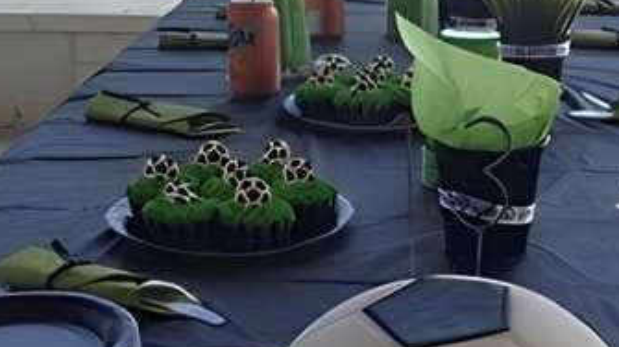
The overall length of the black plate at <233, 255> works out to 0.21 metres.
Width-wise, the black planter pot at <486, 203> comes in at 0.11 metres.
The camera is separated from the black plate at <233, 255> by 1.55 metres.
